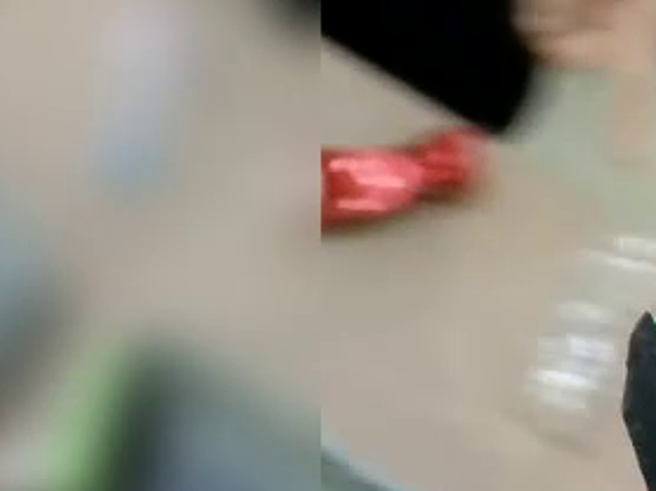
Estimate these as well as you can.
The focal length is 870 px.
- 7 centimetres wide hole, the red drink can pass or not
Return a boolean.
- true
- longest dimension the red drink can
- about 10.4 centimetres
